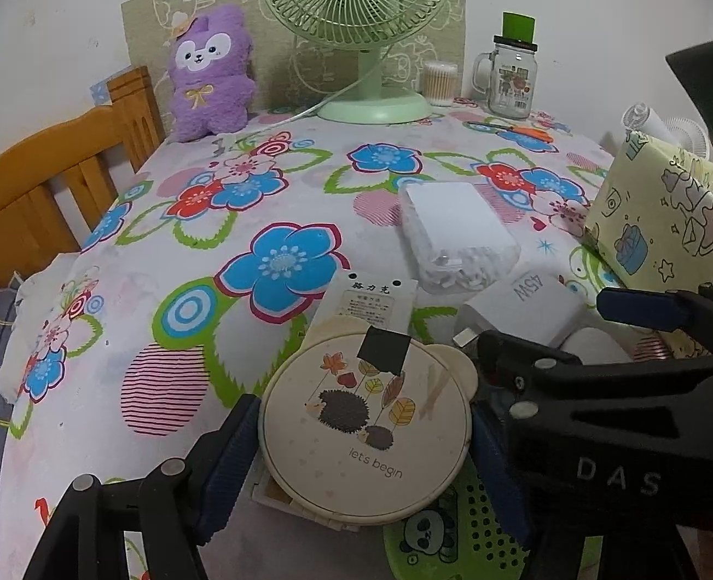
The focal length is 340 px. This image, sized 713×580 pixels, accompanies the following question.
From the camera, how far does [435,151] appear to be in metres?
0.34

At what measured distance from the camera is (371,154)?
331mm

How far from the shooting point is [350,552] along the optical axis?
97 millimetres

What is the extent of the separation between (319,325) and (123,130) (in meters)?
0.56

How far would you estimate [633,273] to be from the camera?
6.75 inches

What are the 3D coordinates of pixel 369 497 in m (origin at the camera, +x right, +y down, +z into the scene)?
(0.004, 0.062, 0.088)

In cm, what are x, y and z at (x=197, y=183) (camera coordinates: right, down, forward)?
(-16.6, -11.4, 31.4)

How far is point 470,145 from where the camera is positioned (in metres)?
0.35

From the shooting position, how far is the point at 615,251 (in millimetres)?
188

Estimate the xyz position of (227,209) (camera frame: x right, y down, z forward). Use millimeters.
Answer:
(-110, -69, 267)

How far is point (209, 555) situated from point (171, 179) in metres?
0.37

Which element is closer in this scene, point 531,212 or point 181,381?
point 181,381

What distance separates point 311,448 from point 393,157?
297 millimetres

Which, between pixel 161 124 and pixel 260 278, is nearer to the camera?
pixel 260 278

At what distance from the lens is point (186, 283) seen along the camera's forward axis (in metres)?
0.20

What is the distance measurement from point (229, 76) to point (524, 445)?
522 millimetres

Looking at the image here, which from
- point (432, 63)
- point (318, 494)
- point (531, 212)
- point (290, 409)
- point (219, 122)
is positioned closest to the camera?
point (318, 494)

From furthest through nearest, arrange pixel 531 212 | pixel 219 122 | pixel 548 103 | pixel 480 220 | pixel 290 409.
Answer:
1. pixel 548 103
2. pixel 219 122
3. pixel 531 212
4. pixel 480 220
5. pixel 290 409

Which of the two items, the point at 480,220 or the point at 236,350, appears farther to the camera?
the point at 480,220

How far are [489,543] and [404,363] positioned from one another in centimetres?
7.8

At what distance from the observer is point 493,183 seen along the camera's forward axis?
0.931ft

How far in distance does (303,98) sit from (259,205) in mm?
369

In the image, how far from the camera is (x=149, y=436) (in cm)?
12.9
